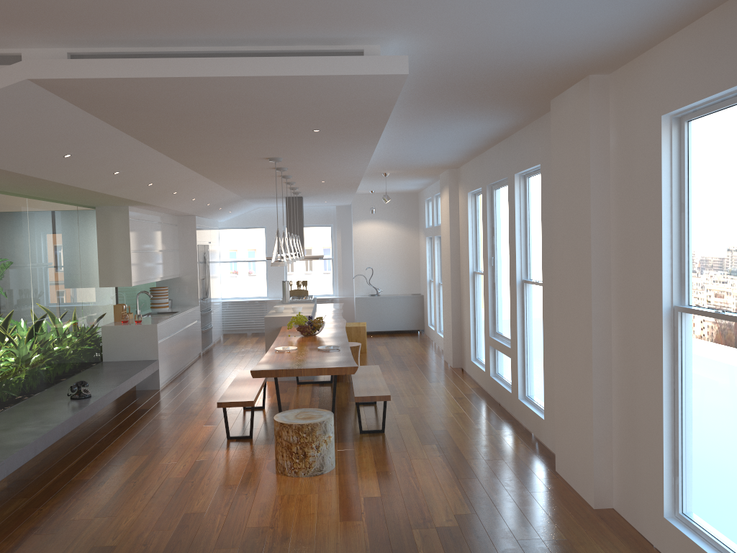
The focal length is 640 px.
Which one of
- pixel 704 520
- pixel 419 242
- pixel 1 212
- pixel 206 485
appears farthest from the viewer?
pixel 419 242

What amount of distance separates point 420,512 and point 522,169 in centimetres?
316

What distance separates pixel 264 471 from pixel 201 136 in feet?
8.37

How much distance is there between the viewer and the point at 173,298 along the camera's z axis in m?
10.3

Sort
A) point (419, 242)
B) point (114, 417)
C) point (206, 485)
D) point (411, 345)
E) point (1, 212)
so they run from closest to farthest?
point (206, 485)
point (1, 212)
point (114, 417)
point (411, 345)
point (419, 242)

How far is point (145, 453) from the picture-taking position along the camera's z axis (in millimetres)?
5402

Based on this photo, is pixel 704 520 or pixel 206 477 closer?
pixel 704 520

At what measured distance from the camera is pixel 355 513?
13.4 feet

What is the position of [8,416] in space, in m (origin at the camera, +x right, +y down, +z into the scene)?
(-2.99, 1.16, 5.29)

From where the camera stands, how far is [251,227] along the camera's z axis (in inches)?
511

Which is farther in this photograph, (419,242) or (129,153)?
(419,242)

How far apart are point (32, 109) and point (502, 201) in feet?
15.2

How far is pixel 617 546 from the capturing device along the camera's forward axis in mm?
3538

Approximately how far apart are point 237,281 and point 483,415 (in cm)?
784

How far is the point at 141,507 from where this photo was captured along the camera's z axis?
4249 mm

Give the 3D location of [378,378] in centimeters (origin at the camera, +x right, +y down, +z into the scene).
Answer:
(10, 101, 633)

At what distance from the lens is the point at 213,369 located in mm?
9095

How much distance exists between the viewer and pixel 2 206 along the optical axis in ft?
18.3

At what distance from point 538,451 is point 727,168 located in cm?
294

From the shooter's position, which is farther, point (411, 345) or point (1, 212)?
point (411, 345)

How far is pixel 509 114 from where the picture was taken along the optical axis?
5061 mm

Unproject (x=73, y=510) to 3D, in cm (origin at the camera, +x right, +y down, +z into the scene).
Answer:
(-196, 155, 423)

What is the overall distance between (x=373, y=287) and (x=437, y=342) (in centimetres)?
227
